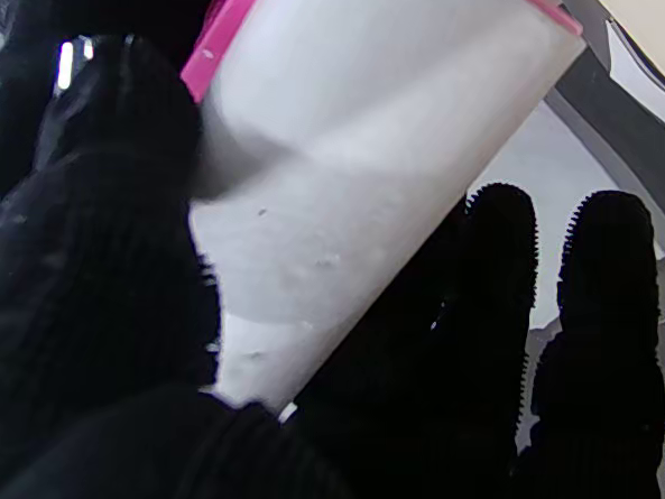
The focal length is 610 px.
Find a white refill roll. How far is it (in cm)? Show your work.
Position in the image: (394, 61)
Endpoints: (216, 77), (426, 235)
Size in the image = √((426 - 216)² + (235 - 77)²) = 263 px
Actual size ≈ 4.2 cm
Distance from the camera = focal length · actual size / size in the image = 610 · 4.2 / 263 = 9.7 cm
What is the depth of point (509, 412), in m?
0.113
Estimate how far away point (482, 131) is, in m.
0.095
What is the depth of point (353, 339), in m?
0.119
